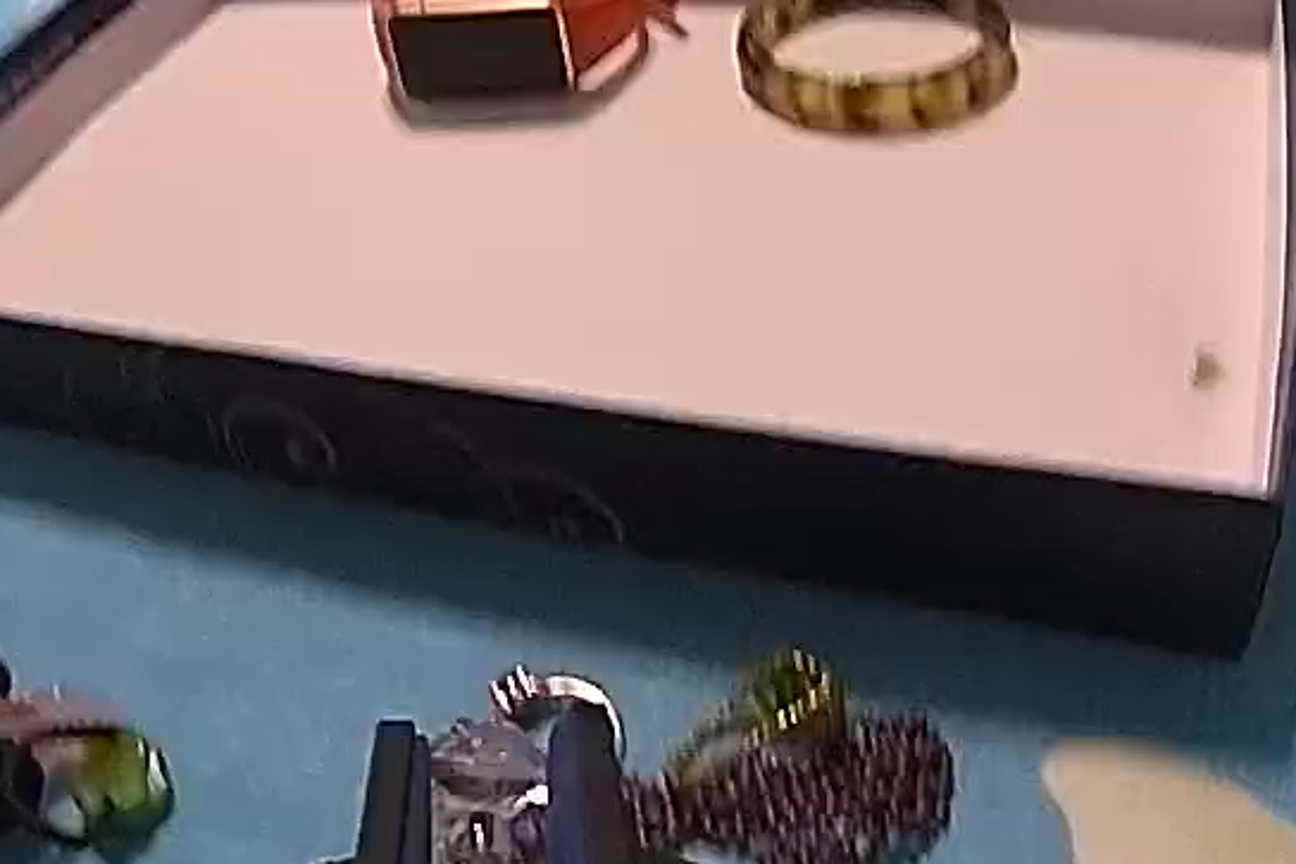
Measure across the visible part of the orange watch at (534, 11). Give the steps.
True size ≈ 7.1 cm
Opposite edges: (378, 23), (675, 1)
Size in pixels = sqrt((675 - 378)^2 + (23 - 1)^2) = 298 px
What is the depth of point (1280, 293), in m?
0.220
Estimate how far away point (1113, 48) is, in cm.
29.9
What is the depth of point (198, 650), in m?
0.229
